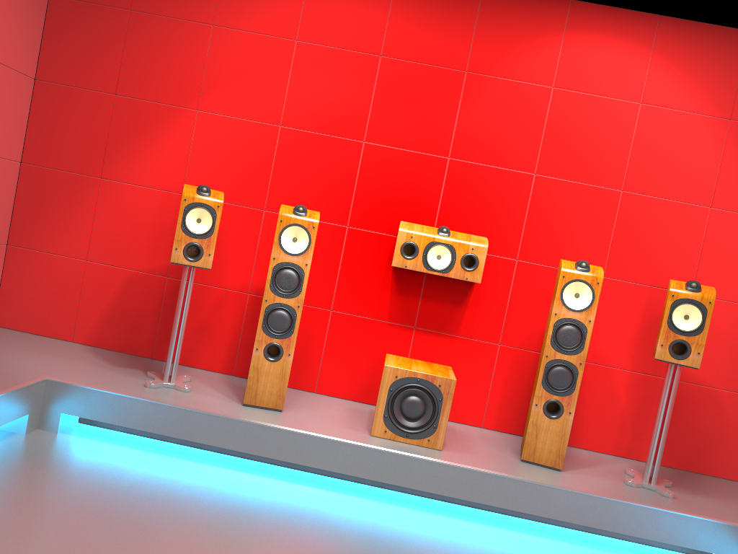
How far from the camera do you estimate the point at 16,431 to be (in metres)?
2.96

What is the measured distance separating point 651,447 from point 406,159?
6.59 ft

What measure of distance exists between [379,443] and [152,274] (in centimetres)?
174

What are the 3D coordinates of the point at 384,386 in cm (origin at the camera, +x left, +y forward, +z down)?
(-8, 314, 54)

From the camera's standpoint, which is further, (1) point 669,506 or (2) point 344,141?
(2) point 344,141

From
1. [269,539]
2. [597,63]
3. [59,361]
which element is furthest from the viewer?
[597,63]

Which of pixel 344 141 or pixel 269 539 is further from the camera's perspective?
pixel 344 141

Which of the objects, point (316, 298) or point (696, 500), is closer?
point (696, 500)

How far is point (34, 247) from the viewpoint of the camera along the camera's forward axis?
12.6 ft

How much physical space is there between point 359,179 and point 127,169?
1385 millimetres

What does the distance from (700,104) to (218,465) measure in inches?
127

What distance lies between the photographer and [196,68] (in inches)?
147

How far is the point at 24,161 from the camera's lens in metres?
3.82

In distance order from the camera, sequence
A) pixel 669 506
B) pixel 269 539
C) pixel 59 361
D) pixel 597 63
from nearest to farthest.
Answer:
pixel 269 539, pixel 669 506, pixel 59 361, pixel 597 63

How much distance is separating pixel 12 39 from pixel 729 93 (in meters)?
4.00

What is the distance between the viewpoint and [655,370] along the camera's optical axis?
3.66 m

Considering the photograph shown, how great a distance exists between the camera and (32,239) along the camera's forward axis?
384cm

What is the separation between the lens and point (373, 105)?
369cm

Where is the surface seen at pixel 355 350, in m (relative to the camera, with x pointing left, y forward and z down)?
(0.08, 3.75, 0.43)

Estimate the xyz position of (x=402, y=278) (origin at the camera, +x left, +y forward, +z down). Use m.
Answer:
(-0.20, 3.72, 0.01)

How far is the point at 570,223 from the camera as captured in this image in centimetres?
366

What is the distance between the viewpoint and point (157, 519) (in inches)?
95.2

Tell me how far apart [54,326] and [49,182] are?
0.86 m
